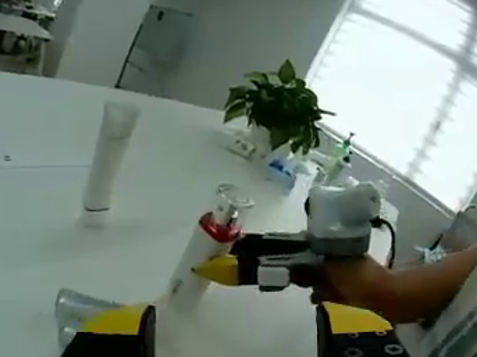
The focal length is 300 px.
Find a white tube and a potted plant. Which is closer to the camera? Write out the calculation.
White tube: at (121, 115), depth ≈ 33.2 cm
Potted plant: at (278, 106), depth ≈ 96.9 cm
Comparison: 33.2 < 96.9
Closer to the camera: white tube
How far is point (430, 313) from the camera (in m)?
0.247
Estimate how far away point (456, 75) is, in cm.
175.2
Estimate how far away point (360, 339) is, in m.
0.078
